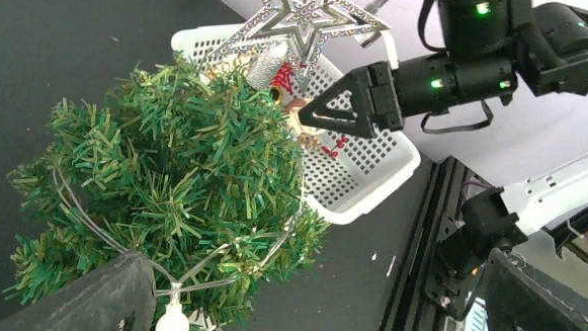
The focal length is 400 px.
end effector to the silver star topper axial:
12.7 cm
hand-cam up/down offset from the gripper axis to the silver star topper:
Up by 4.7 cm
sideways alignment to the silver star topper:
Left by 0.3 cm
